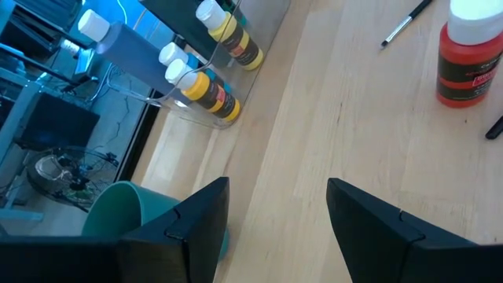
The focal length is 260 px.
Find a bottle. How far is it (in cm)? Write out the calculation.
Pixel: (228, 32)
Endpoints: (221, 42), (239, 25)
Span in the image = sqrt((239 - 221)^2 + (42 - 25)^2) = 25 px
True span: about 3.0 cm
Distance from the camera = focal length * true span / span in the image = 260 * 3.0 / 25 = 31.2 cm
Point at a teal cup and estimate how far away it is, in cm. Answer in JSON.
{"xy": [128, 205], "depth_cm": 23.1}
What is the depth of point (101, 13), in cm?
345.3
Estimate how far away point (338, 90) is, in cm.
27.2
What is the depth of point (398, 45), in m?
0.253
